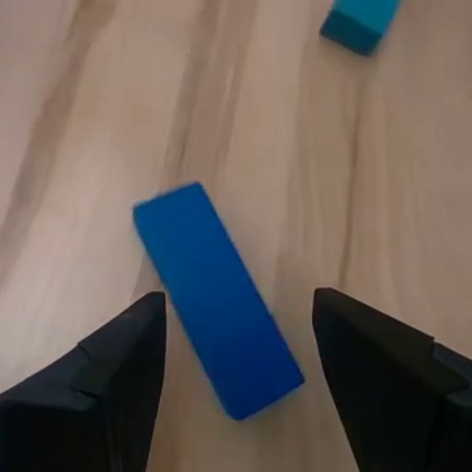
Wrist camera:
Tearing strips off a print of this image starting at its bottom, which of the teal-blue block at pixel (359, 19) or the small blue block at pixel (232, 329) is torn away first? The small blue block
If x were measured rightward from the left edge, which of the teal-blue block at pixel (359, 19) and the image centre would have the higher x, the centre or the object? The object
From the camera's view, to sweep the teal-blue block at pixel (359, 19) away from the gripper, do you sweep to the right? Yes
